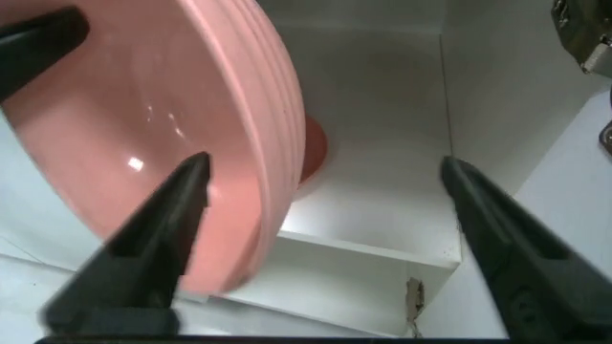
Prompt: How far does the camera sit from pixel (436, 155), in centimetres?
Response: 40.7 cm.

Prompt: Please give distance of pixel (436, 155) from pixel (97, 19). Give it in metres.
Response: 0.377 m.

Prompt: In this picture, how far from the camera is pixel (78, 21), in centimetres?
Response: 14.8 cm.

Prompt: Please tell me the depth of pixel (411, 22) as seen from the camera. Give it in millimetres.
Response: 556 mm.

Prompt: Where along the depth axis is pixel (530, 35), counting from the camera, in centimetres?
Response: 23.6 cm.

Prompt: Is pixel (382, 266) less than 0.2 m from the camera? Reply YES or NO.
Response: NO.

